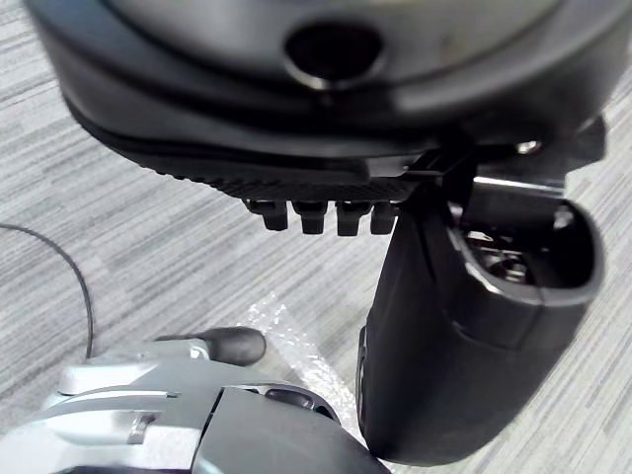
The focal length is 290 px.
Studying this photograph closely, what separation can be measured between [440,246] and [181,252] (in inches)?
23.04

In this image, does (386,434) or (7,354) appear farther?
(7,354)

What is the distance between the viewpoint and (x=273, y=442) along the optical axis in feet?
0.257

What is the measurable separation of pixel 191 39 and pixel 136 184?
62.7 cm

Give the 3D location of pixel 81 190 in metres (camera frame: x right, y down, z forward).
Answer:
(-0.455, -0.117, 0.538)

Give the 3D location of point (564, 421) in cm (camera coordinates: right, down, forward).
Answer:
(55.5, 39.5, 68.7)

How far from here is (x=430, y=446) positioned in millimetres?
63

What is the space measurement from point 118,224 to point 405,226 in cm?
62.7

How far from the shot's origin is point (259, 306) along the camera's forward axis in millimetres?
571

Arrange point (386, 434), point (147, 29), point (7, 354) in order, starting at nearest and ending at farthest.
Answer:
point (147, 29) → point (386, 434) → point (7, 354)

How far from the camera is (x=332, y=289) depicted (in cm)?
60.5

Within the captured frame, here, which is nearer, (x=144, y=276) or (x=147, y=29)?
(x=147, y=29)

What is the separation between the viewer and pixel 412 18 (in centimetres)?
3.9

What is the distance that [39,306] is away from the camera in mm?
503

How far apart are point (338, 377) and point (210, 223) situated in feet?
1.293

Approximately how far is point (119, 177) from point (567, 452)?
3.738ft

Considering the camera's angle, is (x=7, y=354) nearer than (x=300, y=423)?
No

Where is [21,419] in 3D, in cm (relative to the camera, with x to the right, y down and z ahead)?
(-51.7, 27.8, 47.6)

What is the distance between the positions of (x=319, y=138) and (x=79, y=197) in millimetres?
670

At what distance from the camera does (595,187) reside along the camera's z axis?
2.654ft

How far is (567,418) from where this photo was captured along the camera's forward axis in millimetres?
690

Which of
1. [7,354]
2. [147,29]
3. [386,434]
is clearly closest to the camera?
[147,29]

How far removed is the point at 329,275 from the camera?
1.991 feet
